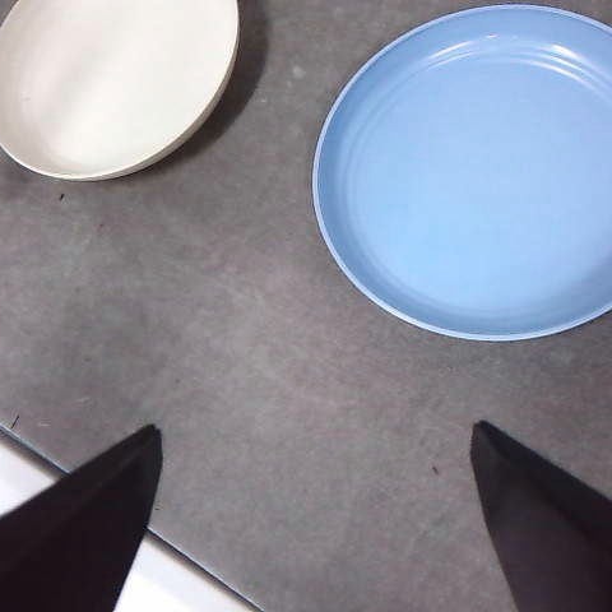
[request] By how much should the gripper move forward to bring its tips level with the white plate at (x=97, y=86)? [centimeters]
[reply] 35.9 cm
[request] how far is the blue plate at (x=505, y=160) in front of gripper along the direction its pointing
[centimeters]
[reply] 24.3 cm
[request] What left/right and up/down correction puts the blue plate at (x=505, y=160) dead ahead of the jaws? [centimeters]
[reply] Right 11.1 cm, up 2.8 cm
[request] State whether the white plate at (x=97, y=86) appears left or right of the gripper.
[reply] Left
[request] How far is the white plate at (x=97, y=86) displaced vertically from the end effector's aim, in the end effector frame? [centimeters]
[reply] Up 6.8 cm
